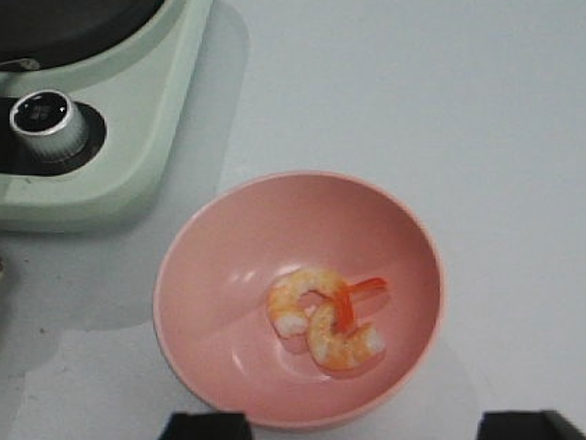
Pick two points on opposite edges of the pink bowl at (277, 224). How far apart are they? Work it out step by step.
Physical span: about 13.5 cm
Edge pixels: (155, 300), (443, 300)
Apparent span = 443 - 155 = 288 px
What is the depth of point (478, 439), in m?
0.11
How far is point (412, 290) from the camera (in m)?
0.34
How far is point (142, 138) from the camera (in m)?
0.36
